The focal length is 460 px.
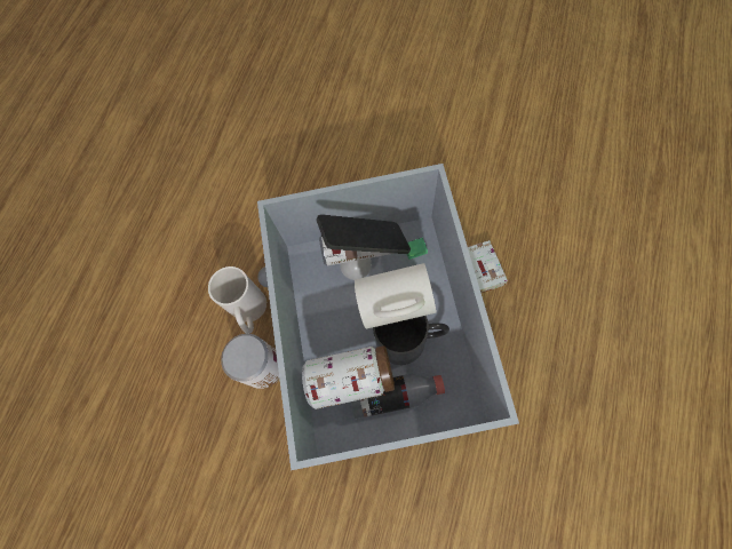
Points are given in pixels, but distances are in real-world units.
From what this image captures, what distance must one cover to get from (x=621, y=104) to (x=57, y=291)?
3.875 feet

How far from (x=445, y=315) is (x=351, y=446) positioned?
0.899 ft

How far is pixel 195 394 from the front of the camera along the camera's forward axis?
0.805 m

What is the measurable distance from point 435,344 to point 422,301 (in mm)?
203

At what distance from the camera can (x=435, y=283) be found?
84.2cm

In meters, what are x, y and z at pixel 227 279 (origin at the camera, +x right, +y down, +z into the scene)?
(-0.239, 0.009, 0.794)

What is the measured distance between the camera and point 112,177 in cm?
96.9

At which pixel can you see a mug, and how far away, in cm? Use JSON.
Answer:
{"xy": [407, 337], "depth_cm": 80.7}

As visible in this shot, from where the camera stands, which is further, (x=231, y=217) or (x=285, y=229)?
(x=231, y=217)

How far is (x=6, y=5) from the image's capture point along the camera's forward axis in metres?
1.165

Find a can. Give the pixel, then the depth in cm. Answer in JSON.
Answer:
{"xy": [251, 361], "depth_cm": 70.6}

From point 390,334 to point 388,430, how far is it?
0.160 meters

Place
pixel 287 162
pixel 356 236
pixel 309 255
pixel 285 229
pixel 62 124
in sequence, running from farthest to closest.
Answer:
1. pixel 62 124
2. pixel 287 162
3. pixel 309 255
4. pixel 285 229
5. pixel 356 236

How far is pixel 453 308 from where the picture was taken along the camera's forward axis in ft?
2.702

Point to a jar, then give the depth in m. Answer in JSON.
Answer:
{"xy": [347, 376], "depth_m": 0.643}

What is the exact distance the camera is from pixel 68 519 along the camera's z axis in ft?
2.463

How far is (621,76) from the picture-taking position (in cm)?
97.0

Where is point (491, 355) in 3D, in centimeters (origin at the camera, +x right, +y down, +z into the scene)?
(17.2, 11.1, 63.4)

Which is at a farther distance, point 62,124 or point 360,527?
point 62,124

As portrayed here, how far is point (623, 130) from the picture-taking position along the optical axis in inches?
36.45
